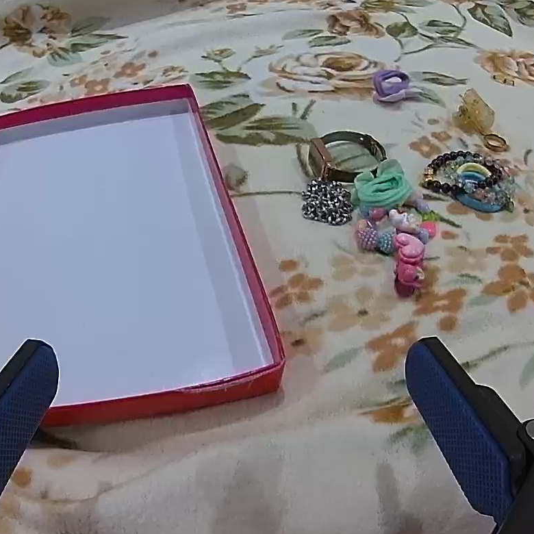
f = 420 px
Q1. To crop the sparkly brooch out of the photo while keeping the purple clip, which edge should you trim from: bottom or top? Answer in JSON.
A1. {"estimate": "bottom"}

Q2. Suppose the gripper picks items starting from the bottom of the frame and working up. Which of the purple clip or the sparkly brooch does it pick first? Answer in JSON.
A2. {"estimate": "the sparkly brooch"}

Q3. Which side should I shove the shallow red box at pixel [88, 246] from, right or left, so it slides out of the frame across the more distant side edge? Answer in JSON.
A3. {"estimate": "left"}

